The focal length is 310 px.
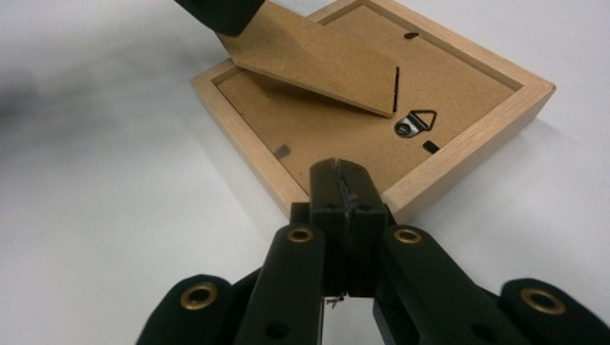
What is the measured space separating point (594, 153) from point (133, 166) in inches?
9.07

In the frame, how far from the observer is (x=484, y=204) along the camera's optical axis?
13.6cm

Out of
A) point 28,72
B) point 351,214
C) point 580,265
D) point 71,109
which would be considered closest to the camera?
point 351,214

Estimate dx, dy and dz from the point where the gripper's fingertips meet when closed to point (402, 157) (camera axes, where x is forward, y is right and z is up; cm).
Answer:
(1.1, 3.0, 1.2)

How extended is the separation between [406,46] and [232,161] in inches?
4.22

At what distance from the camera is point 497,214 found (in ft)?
0.435

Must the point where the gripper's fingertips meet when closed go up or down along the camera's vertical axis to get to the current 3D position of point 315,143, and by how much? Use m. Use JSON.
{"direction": "up", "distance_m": 0.019}

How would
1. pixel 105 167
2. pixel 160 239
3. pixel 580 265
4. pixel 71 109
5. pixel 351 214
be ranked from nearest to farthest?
pixel 351 214
pixel 580 265
pixel 160 239
pixel 105 167
pixel 71 109

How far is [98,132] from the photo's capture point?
19.1 centimetres

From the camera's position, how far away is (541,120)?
0.155 m

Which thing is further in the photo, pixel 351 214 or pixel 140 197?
pixel 140 197

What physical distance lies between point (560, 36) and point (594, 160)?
90mm

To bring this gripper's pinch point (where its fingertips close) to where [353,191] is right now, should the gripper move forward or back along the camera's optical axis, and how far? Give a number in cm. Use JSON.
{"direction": "back", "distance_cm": 3.8}

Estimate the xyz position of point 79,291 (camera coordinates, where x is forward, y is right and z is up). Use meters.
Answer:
(0.138, -0.100, -0.053)

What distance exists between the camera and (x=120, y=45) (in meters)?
0.239

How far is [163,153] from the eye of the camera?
0.175 metres

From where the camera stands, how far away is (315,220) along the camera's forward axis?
70 millimetres

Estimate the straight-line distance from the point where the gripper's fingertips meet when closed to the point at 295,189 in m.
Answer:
0.013

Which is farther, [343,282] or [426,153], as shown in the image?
[426,153]

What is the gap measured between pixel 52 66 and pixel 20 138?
0.072 metres

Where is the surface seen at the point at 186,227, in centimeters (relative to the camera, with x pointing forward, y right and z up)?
(14.8, -5.6, -2.7)

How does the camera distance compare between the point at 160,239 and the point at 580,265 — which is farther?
the point at 160,239

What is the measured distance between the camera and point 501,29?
0.195 metres

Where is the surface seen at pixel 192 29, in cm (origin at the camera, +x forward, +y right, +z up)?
(23.9, -8.6, 11.0)

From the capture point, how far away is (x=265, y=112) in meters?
0.145

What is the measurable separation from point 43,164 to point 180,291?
0.184 m

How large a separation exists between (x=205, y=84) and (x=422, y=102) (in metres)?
0.104
